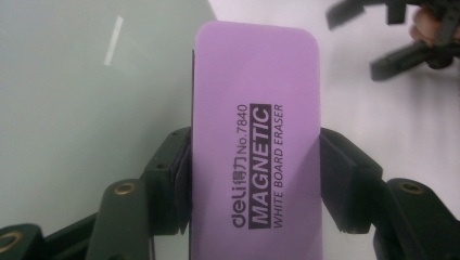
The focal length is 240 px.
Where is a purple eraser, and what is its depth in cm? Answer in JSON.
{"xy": [256, 213], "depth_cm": 7.7}
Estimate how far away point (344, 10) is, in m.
0.26
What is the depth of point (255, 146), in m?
0.08
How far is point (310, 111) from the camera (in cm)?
8.5
